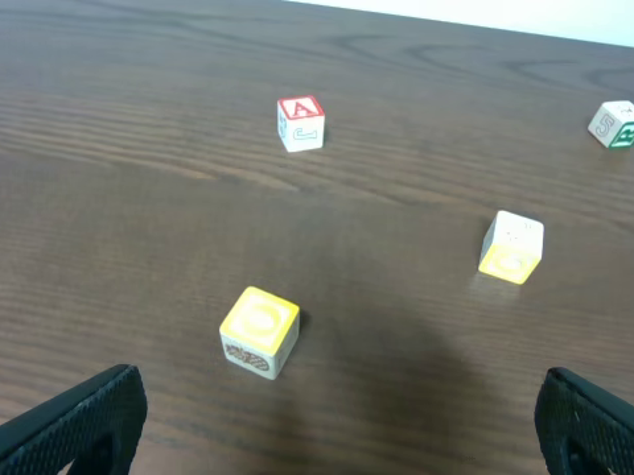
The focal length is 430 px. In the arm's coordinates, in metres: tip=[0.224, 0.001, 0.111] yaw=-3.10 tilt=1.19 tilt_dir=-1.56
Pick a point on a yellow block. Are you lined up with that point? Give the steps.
Yellow block: at (260, 331)
Going straight down, the gripper lands: below the picture
Error right in the picture ≈ -0.026 m
Error up in the picture ≈ 0.064 m
Picture right, in the arm's axes = (cos(yaw), sin(yaw)) = (cos(-3.10), sin(-3.10)) = (-0.999, -0.042)
Picture up, in the arm's axes = (-sin(yaw), cos(yaw)) = (0.042, -0.999)
Move = error right × picture right + error up × picture up = -0.026 × (-0.999, -0.042) + 0.064 × (0.042, -0.999) = (0.029, -0.063) m
Goal = tip + move = (0.224, 0.001) + (0.029, -0.063) = (0.253, -0.062) m
Length of the move = √(0.029² + (-0.063)²) = 0.069 m
Lined up (within 0.02 m)? 0.069 ≥ 0.02, so no
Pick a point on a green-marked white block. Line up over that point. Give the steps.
Green-marked white block: at (620, 124)
Going straight down, the gripper lands: below the picture
Error right in the picture ≈ 0.253 m
Error up in the picture ≈ 0.283 m
Picture right, in the arm's axes = (cos(yaw), sin(yaw)) = (cos(-3.10), sin(-3.10)) = (-0.999, -0.042)
Picture up, in the arm's axes = (-sin(yaw), cos(yaw)) = (0.042, -0.999)
Move = error right × picture right + error up × picture up = 0.253 × (-0.999, -0.042) + 0.283 × (0.042, -0.999) = (-0.241, -0.293) m
Goal = tip + move = (0.224, 0.001) + (-0.241, -0.293) = (-0.017, -0.292) m
Length of the move = √((-0.241)² + (-0.293)²) = 0.379 m
Lined up already (within 0.02 m)? 0.379 ≥ 0.02, so no
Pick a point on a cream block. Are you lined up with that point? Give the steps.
Cream block: at (513, 247)
Going straight down, the gripper lands: below the picture
Error right in the picture ≈ 0.116 m
Error up in the picture ≈ 0.131 m
Picture right, in the arm's axes = (cos(yaw), sin(yaw)) = (cos(-3.10), sin(-3.10)) = (-0.999, -0.042)
Picture up, in the arm's axes = (-sin(yaw), cos(yaw)) = (0.042, -0.999)
Move = error right × picture right + error up × picture up = 0.116 × (-0.999, -0.042) + 0.131 × (0.042, -0.999) = (-0.110, -0.136) m
Goal = tip + move = (0.224, 0.001) + (-0.110, -0.136) = (0.114, -0.135) m
Length of the move = √((-0.110)² + (-0.136)²) = 0.175 m
Lined up (within 0.02 m)? 0.175 ≥ 0.02, so no
